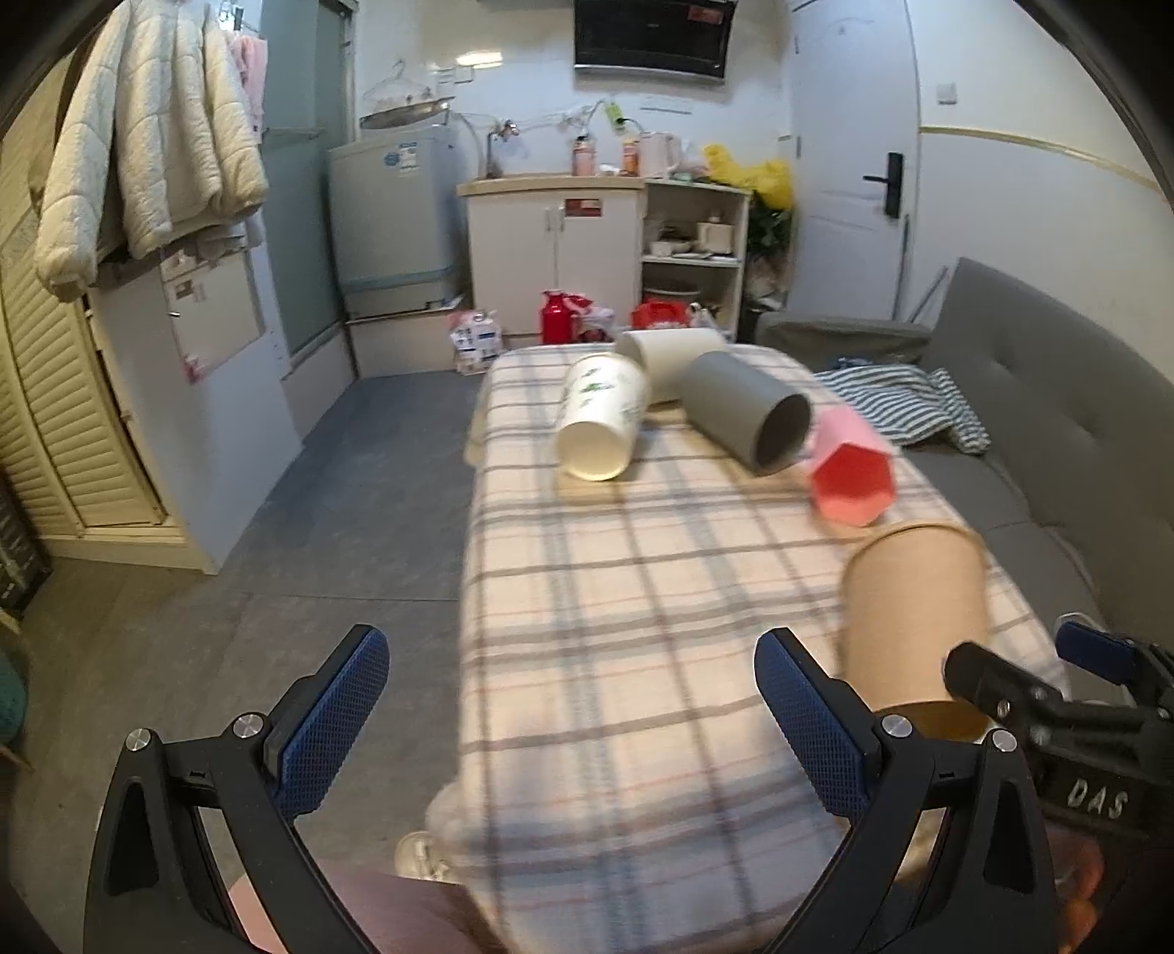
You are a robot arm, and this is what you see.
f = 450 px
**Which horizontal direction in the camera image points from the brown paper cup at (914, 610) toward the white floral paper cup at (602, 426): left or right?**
Left.

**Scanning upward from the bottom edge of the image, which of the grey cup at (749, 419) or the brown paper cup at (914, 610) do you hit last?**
The grey cup.

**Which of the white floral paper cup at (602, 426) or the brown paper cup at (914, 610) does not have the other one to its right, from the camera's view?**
The brown paper cup.

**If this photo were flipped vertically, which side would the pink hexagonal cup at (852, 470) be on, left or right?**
Right.

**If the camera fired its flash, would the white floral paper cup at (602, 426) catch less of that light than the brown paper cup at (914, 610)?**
Yes.

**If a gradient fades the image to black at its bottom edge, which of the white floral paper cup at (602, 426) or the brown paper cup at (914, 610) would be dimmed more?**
The brown paper cup.

